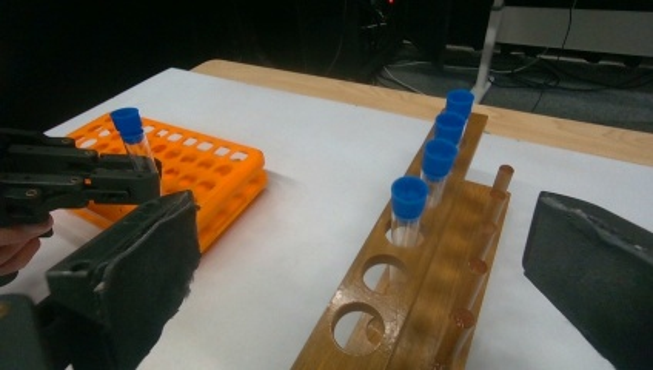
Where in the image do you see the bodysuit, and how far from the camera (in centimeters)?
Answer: not found
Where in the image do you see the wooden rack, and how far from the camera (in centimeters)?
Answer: column 408, row 307, 15 cm
